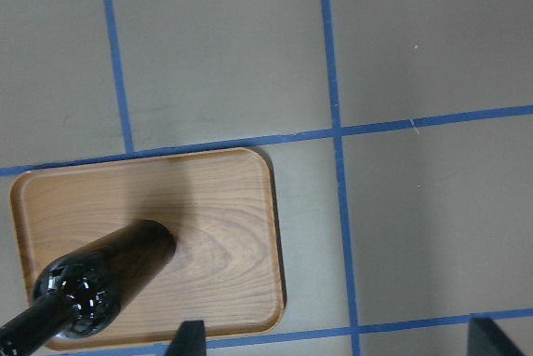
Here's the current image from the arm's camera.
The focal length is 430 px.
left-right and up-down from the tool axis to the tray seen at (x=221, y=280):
10.8 cm left and 10.7 cm down
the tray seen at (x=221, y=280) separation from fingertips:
37.6 cm
